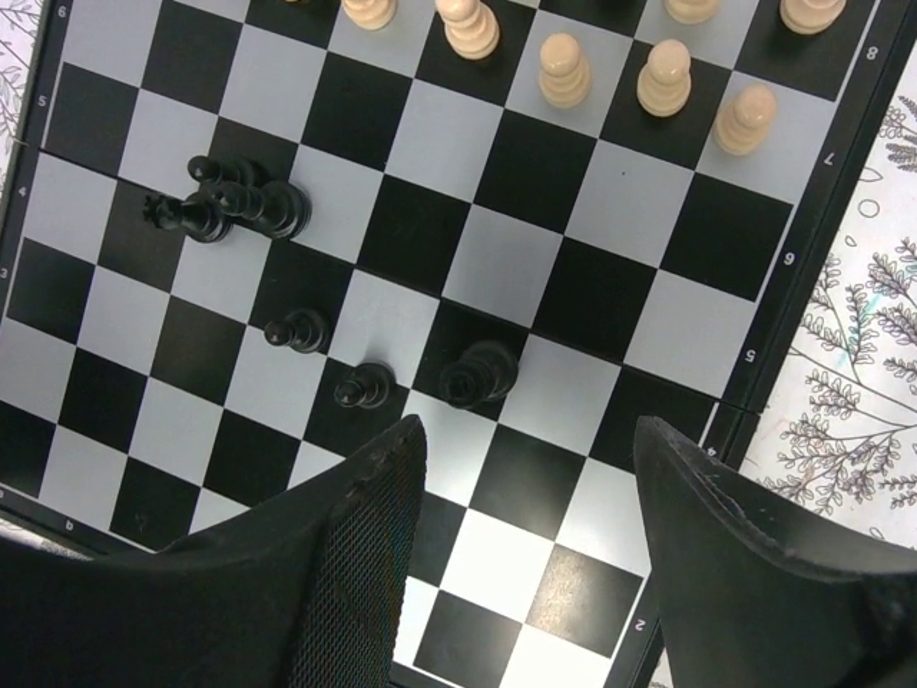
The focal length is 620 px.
* **fingertip-to-board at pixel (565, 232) distance:** 7.5 centimetres
* **end effector tip to the black pawn at pixel (480, 376) distance:** 4.3 centimetres
